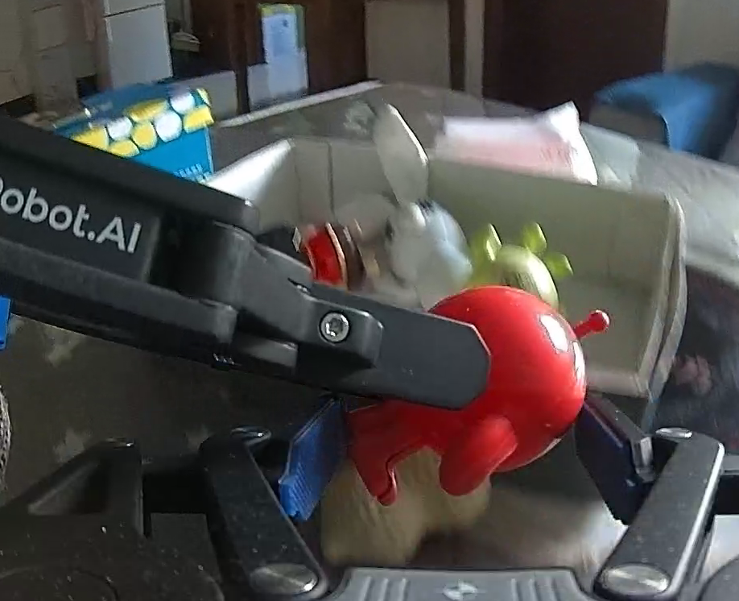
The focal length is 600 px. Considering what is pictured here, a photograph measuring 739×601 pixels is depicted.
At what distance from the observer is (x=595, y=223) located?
344 mm

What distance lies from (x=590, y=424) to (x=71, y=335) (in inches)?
13.61

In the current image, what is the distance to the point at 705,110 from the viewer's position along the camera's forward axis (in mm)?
1256

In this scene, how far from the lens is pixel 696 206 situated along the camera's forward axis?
452 millimetres

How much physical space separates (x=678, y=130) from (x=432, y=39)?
1.708m

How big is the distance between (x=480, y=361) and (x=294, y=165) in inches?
13.59

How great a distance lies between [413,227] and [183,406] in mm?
161

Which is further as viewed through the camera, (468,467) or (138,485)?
(468,467)

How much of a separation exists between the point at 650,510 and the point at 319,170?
0.381 meters

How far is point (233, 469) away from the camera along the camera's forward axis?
8.4 centimetres

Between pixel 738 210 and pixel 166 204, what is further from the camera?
pixel 738 210

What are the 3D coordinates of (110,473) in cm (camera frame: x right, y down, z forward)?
(-4.0, 2.6, 8.1)

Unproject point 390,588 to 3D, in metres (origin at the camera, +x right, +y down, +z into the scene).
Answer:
(0.001, 0.030, 0.057)

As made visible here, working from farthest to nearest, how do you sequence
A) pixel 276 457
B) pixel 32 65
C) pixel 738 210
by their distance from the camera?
pixel 32 65 → pixel 738 210 → pixel 276 457

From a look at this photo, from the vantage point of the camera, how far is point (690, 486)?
0.236ft

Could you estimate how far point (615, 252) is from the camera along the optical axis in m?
0.346

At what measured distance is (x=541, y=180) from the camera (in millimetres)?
349

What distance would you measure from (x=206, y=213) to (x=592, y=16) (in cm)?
250.8

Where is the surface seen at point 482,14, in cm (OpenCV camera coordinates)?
(46.4, -124.5, 233.6)

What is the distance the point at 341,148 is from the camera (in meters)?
0.405

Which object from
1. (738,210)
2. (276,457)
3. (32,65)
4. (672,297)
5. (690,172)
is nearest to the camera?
(276,457)

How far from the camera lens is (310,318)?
0.296 feet
